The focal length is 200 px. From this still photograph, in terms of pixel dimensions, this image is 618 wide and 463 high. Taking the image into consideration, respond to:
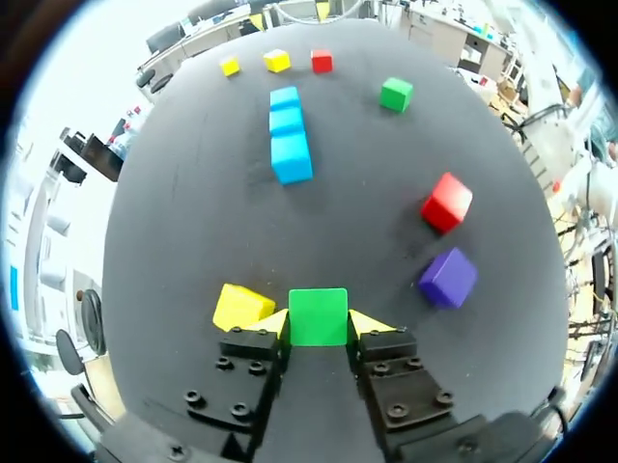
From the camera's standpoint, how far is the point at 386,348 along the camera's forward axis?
6.6 centimetres

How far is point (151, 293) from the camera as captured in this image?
157 mm

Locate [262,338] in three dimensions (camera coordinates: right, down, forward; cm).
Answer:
(-2.3, 4.2, 7.4)

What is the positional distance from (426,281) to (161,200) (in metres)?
0.284

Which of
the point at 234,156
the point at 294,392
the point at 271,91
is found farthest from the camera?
the point at 271,91

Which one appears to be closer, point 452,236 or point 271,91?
point 452,236

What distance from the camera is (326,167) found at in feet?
0.587

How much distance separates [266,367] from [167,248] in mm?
180

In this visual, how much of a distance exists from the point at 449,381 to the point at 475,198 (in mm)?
175

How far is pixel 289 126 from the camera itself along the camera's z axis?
16.3 centimetres

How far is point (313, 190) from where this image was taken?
0.567ft

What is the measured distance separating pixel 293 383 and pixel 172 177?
259 millimetres

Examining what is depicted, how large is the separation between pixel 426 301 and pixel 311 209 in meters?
0.120

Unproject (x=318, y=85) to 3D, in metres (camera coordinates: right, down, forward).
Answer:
(0.000, -0.209, 0.225)

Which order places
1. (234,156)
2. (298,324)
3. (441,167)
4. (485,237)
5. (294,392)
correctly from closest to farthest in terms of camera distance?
(298,324), (294,392), (485,237), (441,167), (234,156)

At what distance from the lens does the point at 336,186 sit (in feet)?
0.565

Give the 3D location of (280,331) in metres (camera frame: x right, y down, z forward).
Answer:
(-0.017, 0.042, 0.082)

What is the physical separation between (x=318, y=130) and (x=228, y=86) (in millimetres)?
223

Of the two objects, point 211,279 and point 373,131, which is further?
point 373,131

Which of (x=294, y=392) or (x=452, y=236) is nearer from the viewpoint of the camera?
(x=294, y=392)

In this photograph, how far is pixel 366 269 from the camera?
14.9 centimetres

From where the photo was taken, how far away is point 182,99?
0.272 metres

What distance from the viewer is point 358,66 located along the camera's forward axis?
0.790ft
